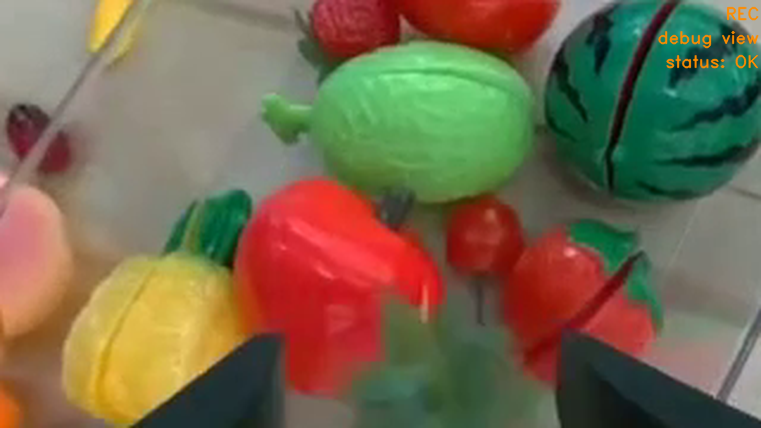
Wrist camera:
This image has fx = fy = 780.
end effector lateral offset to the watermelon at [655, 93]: 0.065 meters to the right
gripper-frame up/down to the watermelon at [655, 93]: 0.018 meters up
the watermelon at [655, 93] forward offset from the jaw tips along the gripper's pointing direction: 0.110 meters
